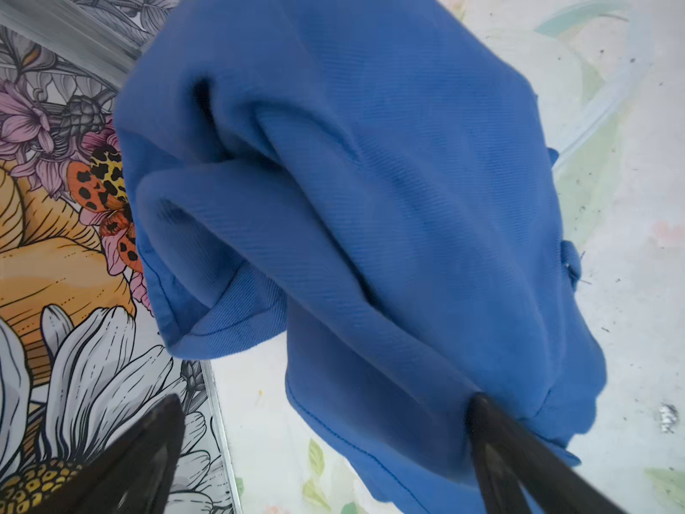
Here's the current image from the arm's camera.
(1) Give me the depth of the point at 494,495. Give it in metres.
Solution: 0.081 metres.
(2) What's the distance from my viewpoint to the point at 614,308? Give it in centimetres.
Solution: That's 21.3 centimetres.
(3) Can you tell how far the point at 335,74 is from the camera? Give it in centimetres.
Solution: About 8.5 centimetres from the camera.
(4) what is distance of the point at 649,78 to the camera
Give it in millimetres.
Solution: That's 205 millimetres.
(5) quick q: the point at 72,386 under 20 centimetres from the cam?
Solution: Nope.
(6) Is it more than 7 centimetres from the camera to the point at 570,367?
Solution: Yep.
